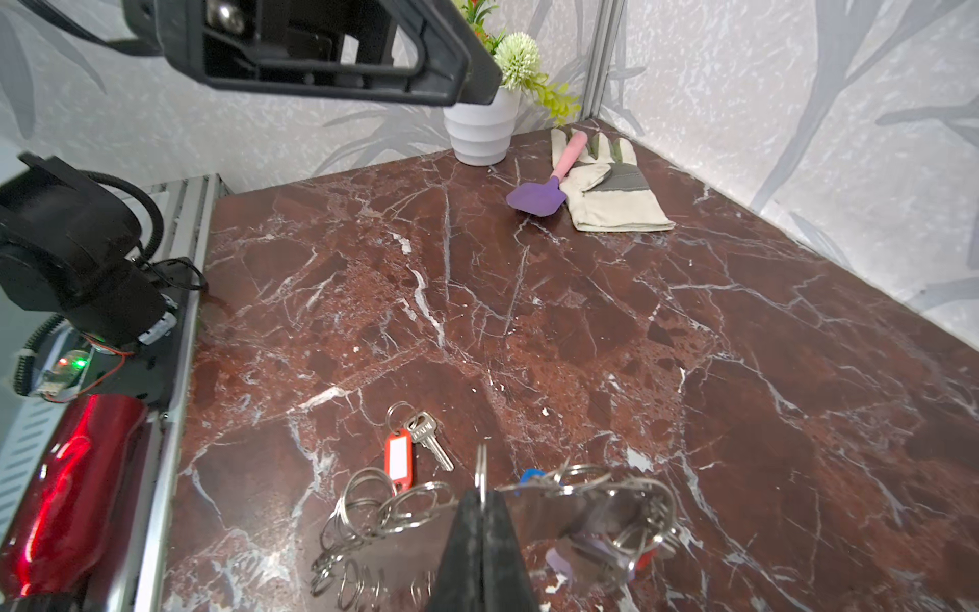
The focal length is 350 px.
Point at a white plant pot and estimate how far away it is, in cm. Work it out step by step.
Position in the image: (481, 126)
Edge pixels: (450, 141), (515, 119)
Span in the image = sqrt((515 - 450)**2 + (141 - 119)**2) = 69 px
True span ~ 10.7 cm
Distance from the camera = focal length * true span / span in the image = 350 * 10.7 / 69 = 54.3 cm
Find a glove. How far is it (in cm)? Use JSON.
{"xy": [613, 202], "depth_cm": 49.6}
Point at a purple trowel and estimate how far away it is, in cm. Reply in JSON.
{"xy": [535, 198], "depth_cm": 48.9}
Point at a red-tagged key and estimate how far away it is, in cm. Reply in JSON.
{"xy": [399, 460], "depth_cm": 27.0}
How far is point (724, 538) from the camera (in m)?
0.239
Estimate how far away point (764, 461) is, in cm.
27.2
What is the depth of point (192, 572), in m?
0.228
